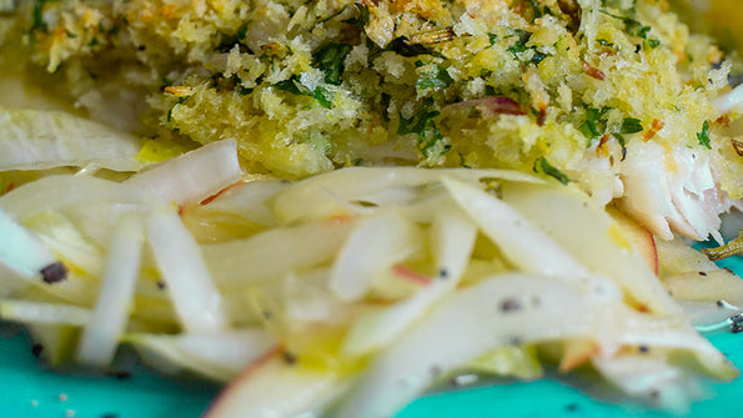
Between the point at x=687, y=136 and the shaved fennel slice located at x=468, y=342, the distance is 4.5 centimeters.
The shaved fennel slice located at x=468, y=342 is at a depth of 23.3 centimeters.
The camera sees the point at x=9, y=237 at a depth of 24.6 centimeters.
The vector from the point at x=9, y=237 to the point at x=41, y=281 has a length of 0.6 centimeters.
The distance from the camera to the point at x=687, y=136 comes out to 26.4 centimeters.
The scene depth at the point at x=41, y=281 is 24.5 centimeters.
The point at x=689, y=176 appears at a camera distance of 26.4 centimeters.
